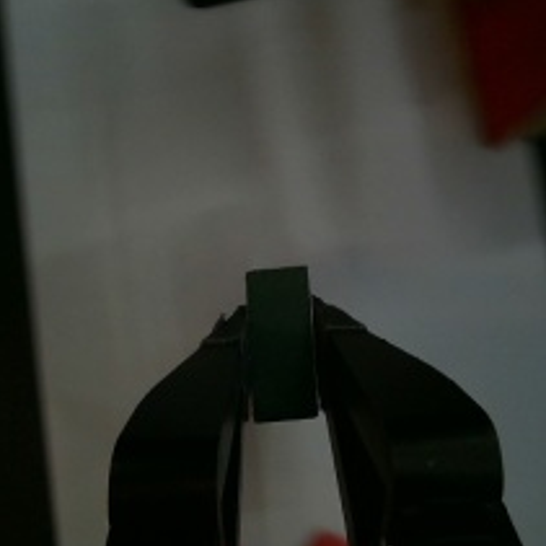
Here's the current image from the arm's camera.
Query: Estimate the distance from the camera to the surface at 94,322. I need it in m.
Result: 0.196
Query: distance camera the surface at 14,9
I need it in m.
Result: 0.208
Query: what depth is the surface at 534,518 at
I need it in m.
Result: 0.203
Query: Is the surface at 436,166 more distant from the camera than 0.4 m?
Result: no
Query: For this image, determine the depth of the surface at 223,133. I need it in m.
Result: 0.210
